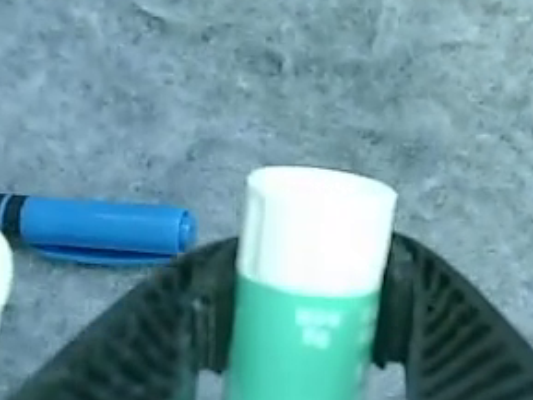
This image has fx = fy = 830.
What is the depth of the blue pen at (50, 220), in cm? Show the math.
True size ~ 1.5 cm
Opposite edges: (48, 257), (52, 200)
Size in pixels = sqrt((52 - 48)**2 + (257 - 200)**2) = 57 px
Distance from the camera = focal length * true size / size in pixels = 830 * 1.5 / 57 = 21.8 cm
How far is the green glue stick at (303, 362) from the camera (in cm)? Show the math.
True size ~ 1.9 cm
Opposite edges: (229, 352), (366, 371)
Size in pixels = sqrt((366 - 229)**2 + (371 - 352)**2) = 138 px
Distance from the camera = focal length * true size / size in pixels = 830 * 1.9 / 138 = 11.4 cm
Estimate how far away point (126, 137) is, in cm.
22.0
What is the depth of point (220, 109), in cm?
22.0
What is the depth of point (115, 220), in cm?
20.3
